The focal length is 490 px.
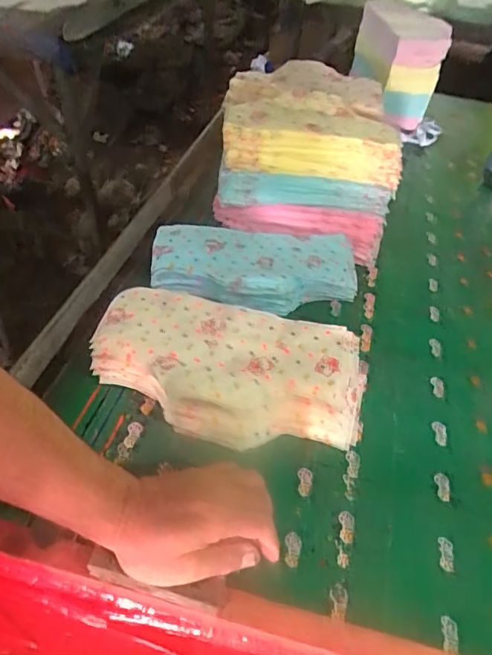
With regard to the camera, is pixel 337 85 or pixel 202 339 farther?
pixel 337 85

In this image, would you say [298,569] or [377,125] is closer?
[298,569]

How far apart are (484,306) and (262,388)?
18.30 inches

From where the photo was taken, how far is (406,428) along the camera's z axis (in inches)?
24.64

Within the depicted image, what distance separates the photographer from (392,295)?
0.824 m

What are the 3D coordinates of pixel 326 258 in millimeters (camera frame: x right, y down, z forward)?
(129, -110, 789)

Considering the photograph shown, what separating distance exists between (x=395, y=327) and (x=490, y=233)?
42.0 cm

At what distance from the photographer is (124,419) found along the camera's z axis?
1.926 feet

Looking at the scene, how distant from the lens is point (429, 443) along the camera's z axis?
60.2 cm

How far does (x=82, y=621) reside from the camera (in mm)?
424

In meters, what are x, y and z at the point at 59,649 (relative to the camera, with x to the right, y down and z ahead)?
(-0.155, 0.269, 0.410)

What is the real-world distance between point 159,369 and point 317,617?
0.290 m

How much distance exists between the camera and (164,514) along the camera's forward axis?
0.390 meters

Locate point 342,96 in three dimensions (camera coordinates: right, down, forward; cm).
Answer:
(17.5, -41.7, 88.8)

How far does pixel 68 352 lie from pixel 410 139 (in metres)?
1.072

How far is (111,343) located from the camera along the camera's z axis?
588mm

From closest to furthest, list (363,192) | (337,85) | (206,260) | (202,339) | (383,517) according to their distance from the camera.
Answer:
(383,517) < (202,339) < (206,260) < (363,192) < (337,85)

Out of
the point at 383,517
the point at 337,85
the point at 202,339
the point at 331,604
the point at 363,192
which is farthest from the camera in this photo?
the point at 337,85

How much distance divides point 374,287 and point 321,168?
0.714ft

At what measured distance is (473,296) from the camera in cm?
82.7

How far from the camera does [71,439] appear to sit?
39.3cm

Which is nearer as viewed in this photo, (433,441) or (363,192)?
(433,441)

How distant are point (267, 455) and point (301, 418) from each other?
0.058 meters
